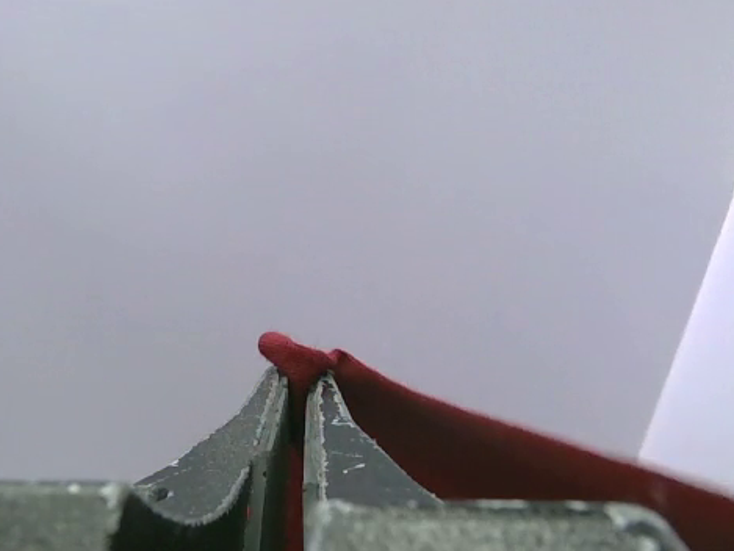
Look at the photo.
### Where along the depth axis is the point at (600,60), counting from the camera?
Approximately 76.0 centimetres.

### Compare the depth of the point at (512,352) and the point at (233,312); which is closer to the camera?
The point at (233,312).

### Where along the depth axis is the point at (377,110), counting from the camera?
Approximately 66.3 centimetres.

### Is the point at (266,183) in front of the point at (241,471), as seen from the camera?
Nope.

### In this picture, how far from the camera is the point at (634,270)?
Approximately 89.0 centimetres.

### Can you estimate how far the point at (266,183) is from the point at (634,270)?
Approximately 55.1 centimetres.

